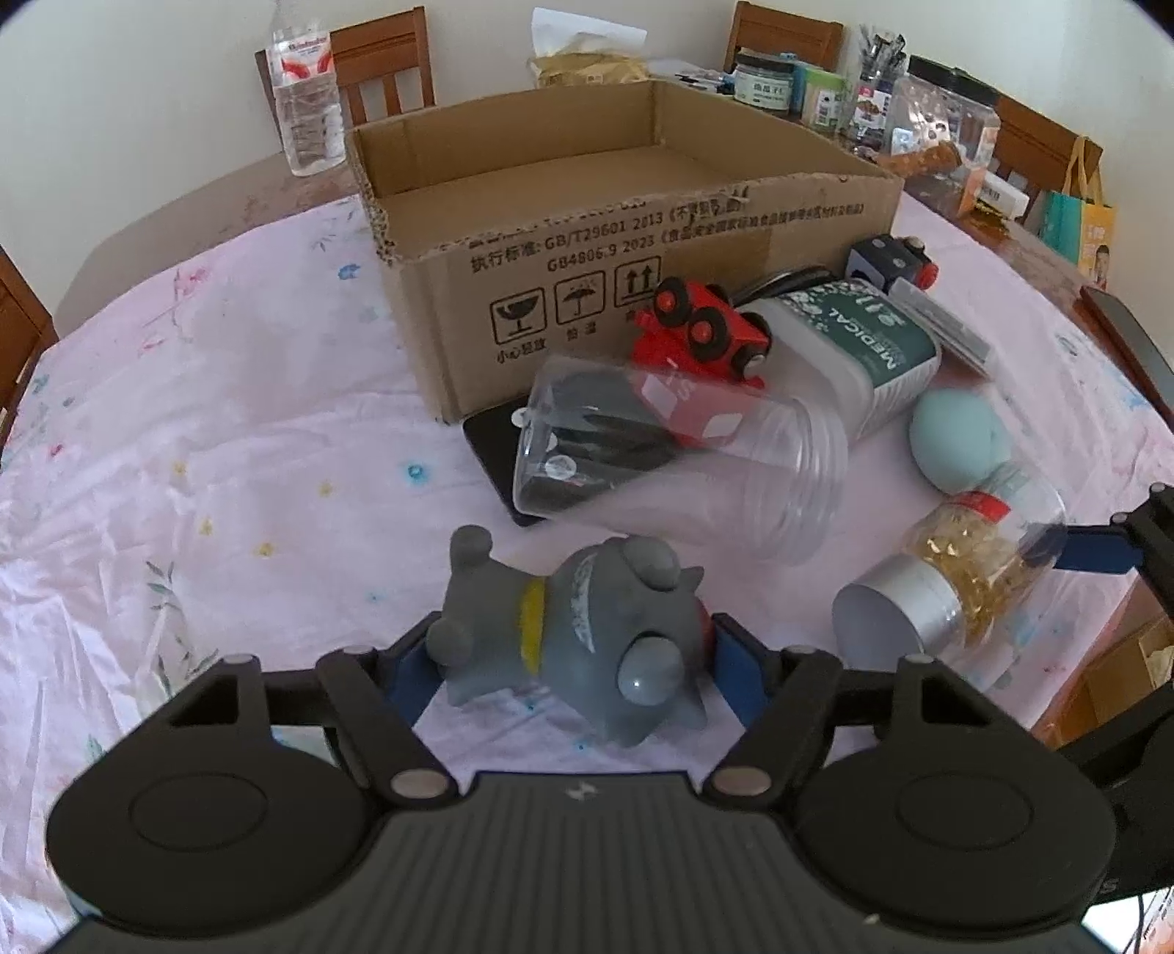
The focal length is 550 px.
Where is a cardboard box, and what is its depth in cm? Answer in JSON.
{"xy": [593, 220], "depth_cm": 16.4}
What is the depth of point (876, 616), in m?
0.13
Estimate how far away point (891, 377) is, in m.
0.17
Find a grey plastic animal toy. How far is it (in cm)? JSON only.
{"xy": [613, 630], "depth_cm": 11.9}
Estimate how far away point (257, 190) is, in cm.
41.6
